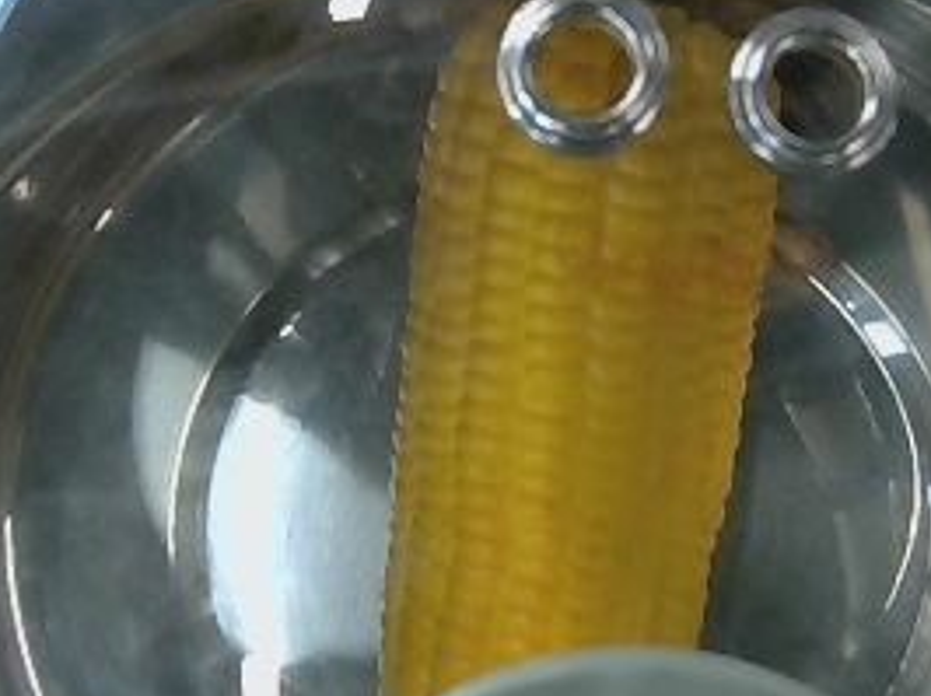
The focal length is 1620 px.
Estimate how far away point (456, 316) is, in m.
0.228
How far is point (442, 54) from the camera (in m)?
0.216
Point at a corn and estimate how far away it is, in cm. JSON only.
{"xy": [586, 288], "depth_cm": 22.0}
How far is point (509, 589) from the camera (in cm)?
23.0
